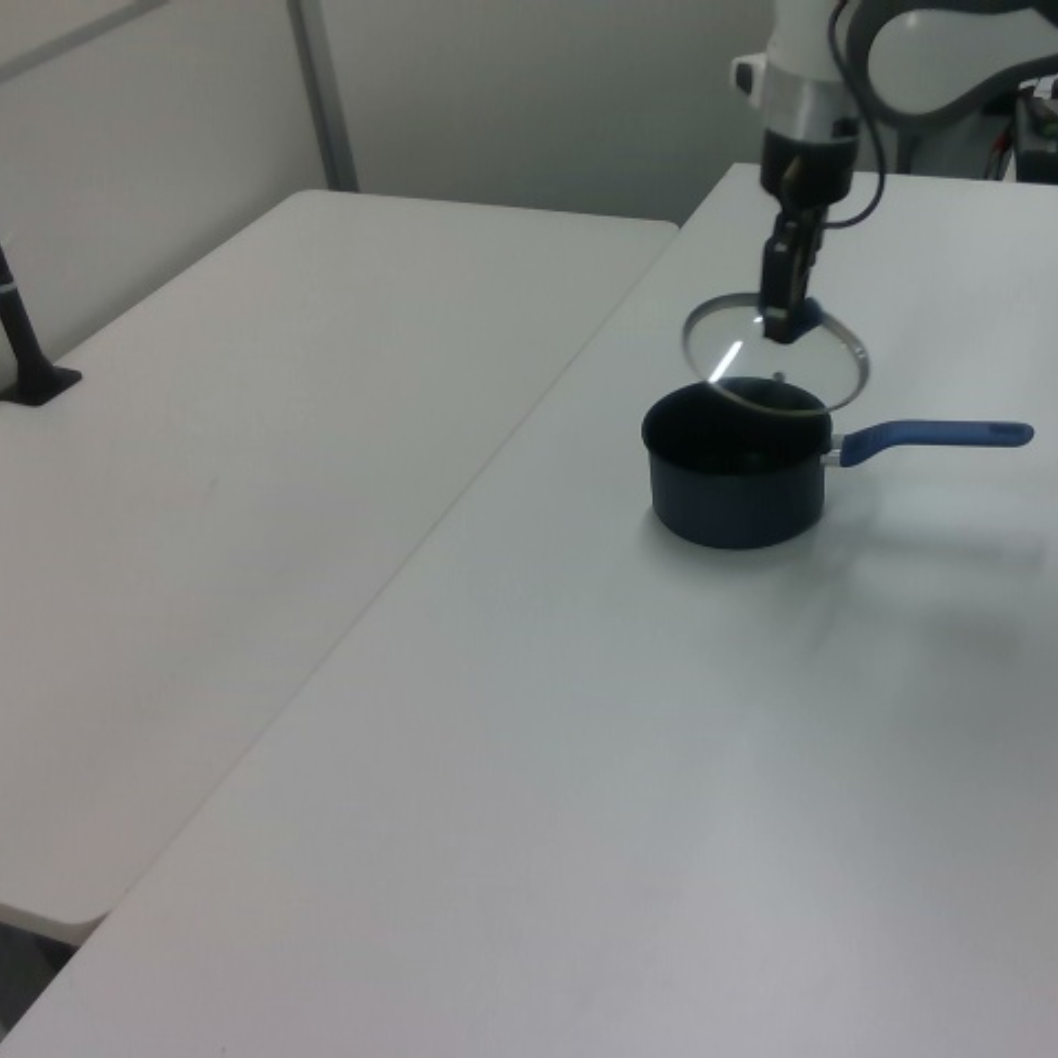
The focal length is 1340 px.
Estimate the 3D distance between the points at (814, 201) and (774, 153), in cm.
4.9
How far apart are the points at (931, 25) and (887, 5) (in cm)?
3.4
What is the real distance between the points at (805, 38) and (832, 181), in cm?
11.5
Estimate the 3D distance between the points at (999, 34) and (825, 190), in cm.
22.1
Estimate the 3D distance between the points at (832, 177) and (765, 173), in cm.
5.4
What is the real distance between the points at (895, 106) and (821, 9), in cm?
11.6
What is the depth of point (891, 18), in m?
0.863
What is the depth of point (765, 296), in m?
1.087
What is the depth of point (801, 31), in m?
0.971
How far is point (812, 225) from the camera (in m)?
1.083
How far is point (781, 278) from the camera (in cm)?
106.7
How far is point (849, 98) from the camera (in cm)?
99.5
